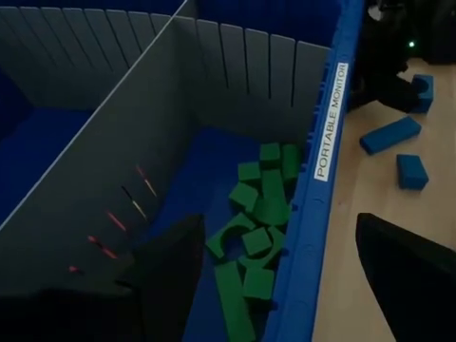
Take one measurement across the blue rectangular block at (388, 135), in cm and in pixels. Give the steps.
Actual size ≈ 9.3 cm
Edge pixels: (363, 147), (417, 123)
Size in the image = √((417 - 363)² + (147 - 123)²) = 59 px
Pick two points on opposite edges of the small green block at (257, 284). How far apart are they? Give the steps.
Actual size ≈ 3.0 cm
Edge pixels: (256, 299), (260, 268)
Size in the image = √((260 - 256)² + (299 - 268)²) = 31 px
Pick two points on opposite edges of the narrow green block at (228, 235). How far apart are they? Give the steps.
Actual size ≈ 6.2 cm
Edge pixels: (211, 253), (247, 218)
Size in the image = √((247 - 211)² + (253 - 218)²) = 50 px
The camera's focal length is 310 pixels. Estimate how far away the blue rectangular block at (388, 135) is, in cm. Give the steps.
Depth = focal length · actual size / size in the image = 310 · 9.3 / 59 = 48.9 cm
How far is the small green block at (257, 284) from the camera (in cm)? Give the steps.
Depth = focal length · actual size / size in the image = 310 · 3.0 / 31 = 30.0 cm
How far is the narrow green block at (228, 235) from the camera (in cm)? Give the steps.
Depth = focal length · actual size / size in the image = 310 · 6.2 / 50 = 38.4 cm
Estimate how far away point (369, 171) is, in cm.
44.6
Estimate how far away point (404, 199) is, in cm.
41.3
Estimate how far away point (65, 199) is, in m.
0.267
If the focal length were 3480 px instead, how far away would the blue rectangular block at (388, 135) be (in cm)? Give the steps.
Depth = focal length · actual size / size in the image = 3480 · 9.3 / 59 = 548.5 cm
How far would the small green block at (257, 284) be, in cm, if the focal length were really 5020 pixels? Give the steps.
Depth = focal length · actual size / size in the image = 5020 · 3.0 / 31 = 485.8 cm
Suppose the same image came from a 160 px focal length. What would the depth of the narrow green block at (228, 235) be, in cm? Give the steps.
Depth = focal length · actual size / size in the image = 160 · 6.2 / 50 = 19.8 cm
